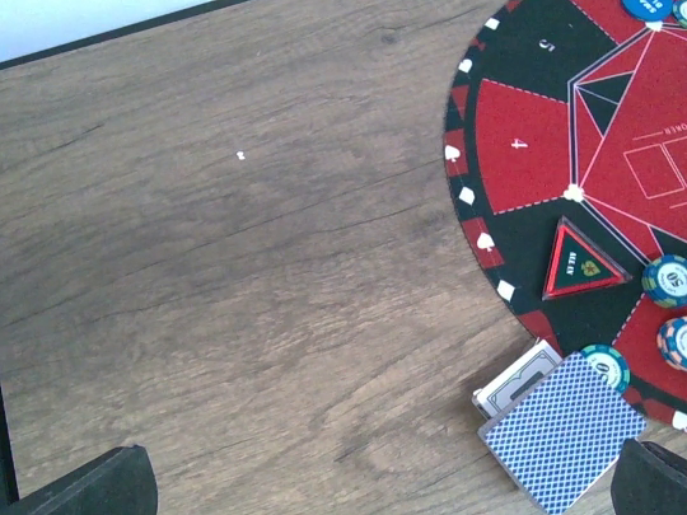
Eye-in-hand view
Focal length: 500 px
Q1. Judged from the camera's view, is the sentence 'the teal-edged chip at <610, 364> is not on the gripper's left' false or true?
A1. true

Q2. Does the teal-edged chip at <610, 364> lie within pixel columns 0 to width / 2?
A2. no

